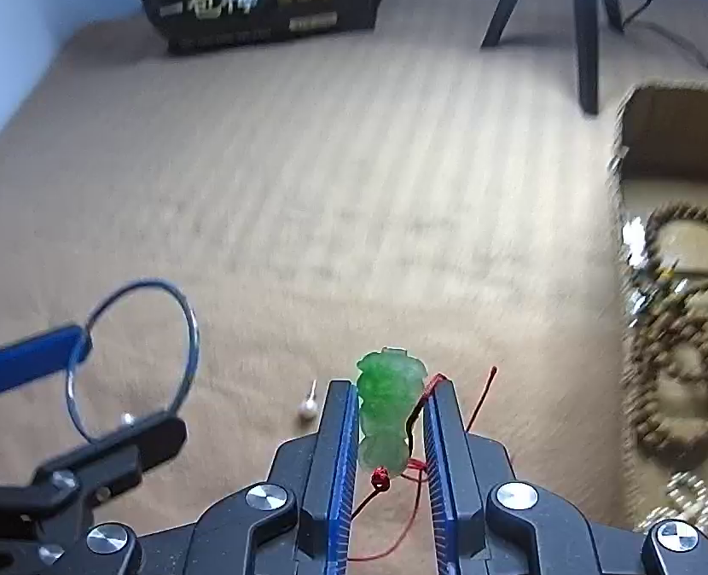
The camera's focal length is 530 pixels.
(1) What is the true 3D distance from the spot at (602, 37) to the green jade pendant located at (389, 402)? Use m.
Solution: ~0.418 meters
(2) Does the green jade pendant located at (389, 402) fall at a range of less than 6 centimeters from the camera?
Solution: No
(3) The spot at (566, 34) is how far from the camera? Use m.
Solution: ~0.397 meters
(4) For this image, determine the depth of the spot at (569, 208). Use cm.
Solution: ~28.8 centimeters
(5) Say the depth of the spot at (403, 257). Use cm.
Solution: ~29.5 centimeters
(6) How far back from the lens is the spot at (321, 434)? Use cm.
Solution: ~9.9 centimeters
